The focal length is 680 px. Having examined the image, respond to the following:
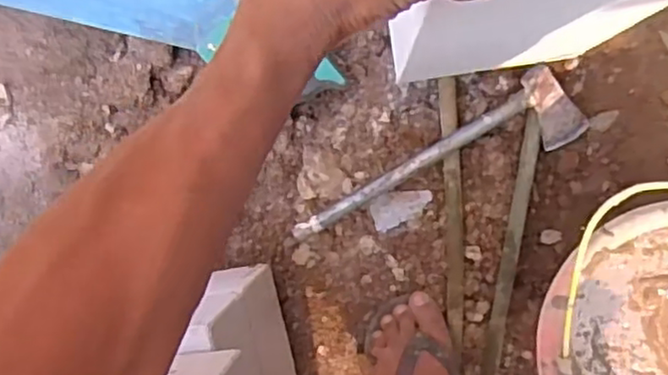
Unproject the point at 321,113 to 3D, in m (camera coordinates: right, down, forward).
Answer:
(-0.014, -0.086, 0.788)

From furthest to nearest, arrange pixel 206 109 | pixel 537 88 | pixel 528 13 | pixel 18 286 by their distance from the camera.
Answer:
pixel 537 88
pixel 528 13
pixel 206 109
pixel 18 286

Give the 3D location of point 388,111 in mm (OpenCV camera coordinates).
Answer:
(61, -86, 757)

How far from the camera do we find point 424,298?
0.784 meters

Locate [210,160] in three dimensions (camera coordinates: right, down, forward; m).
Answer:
(-0.047, -0.010, 0.259)

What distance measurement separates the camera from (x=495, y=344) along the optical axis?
784mm

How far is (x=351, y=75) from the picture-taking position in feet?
2.517

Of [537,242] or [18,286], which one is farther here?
[537,242]

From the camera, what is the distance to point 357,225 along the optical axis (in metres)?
0.799

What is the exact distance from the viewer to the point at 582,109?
2.499 ft

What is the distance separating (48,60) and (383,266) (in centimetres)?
46.4

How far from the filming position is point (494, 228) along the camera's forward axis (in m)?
0.780

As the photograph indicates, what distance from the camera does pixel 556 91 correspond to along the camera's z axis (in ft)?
2.377

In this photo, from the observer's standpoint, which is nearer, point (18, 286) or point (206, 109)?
point (18, 286)

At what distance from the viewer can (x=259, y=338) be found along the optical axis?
69.1 cm

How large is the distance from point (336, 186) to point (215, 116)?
52.6cm

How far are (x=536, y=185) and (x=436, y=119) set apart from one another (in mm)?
141

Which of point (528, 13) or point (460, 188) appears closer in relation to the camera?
point (528, 13)

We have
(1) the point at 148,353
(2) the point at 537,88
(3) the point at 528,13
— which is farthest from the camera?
(2) the point at 537,88

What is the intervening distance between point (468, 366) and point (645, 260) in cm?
23.9

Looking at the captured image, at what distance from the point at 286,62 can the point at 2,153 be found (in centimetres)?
62.6

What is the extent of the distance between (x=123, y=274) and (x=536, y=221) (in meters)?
0.644

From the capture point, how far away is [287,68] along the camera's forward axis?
0.290 meters
